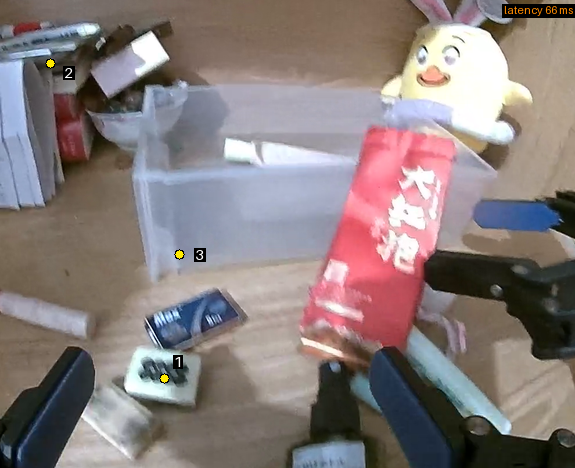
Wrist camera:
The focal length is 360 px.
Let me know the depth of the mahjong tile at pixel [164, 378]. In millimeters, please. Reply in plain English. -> Relative to the camera, the mahjong tile at pixel [164, 378] sits at a depth of 149 millimetres.
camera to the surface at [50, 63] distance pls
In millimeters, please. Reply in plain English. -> From the lens, the surface at [50, 63] is about 227 millimetres away.
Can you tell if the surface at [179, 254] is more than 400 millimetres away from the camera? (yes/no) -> No
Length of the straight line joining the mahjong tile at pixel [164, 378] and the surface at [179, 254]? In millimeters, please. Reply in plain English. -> Straight-line distance, the mahjong tile at pixel [164, 378] to the surface at [179, 254]: 83 millimetres.
